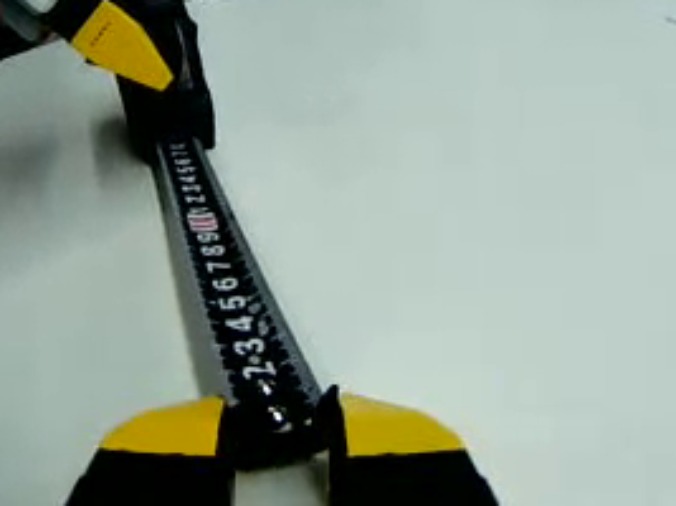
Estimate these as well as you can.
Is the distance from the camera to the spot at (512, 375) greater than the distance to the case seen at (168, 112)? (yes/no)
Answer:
No
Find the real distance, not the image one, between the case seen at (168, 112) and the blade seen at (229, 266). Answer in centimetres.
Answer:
11.9 centimeters
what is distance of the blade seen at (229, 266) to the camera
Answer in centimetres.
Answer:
17.1 centimeters
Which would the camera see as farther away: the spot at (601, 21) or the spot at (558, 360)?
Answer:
The spot at (601, 21)
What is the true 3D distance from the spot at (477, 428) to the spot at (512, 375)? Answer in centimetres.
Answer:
2.0 centimeters
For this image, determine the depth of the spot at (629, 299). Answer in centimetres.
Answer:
15.7 centimeters
